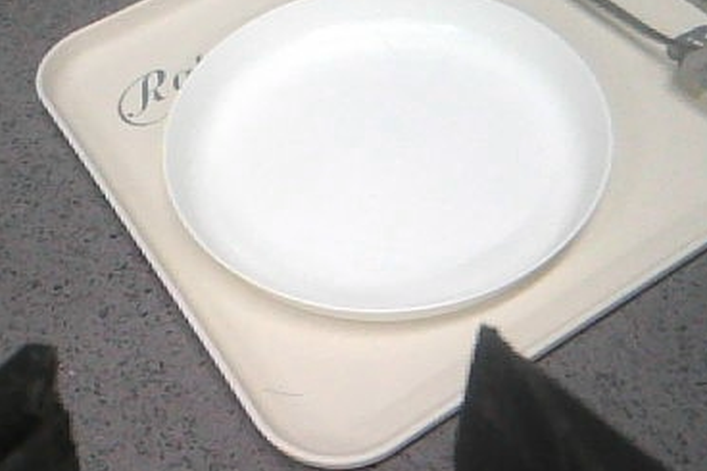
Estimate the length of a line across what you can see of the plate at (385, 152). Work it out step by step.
Actual size ≈ 18.2 cm
Opposite edges: (164, 151), (609, 151)
Size in pixels = 609 - 164 = 445 px
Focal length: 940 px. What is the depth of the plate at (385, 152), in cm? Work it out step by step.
Depth = focal length · actual size / size in pixels = 940 · 18.2 / 445 = 38.4 cm
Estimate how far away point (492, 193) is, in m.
0.383
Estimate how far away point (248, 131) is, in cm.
42.2
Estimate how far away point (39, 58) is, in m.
0.479
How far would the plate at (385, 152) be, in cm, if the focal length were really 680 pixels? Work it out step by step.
Depth = focal length · actual size / size in pixels = 680 · 18.2 / 445 = 27.8 cm
